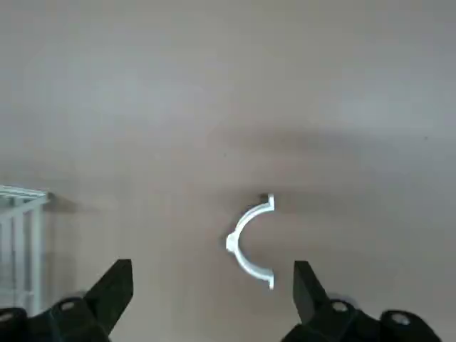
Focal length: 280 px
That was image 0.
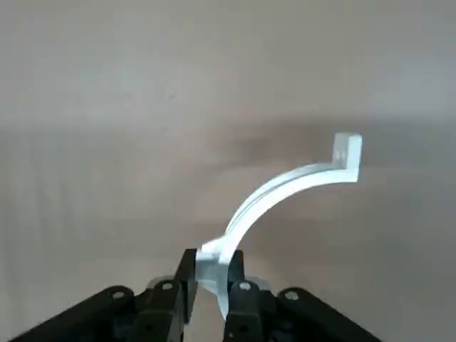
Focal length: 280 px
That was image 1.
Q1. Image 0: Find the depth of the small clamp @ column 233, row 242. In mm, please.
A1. The depth is 425 mm.

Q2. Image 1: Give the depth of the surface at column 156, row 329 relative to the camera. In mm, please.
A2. 78 mm, roughly.

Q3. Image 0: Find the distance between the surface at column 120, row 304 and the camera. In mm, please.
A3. 126 mm.

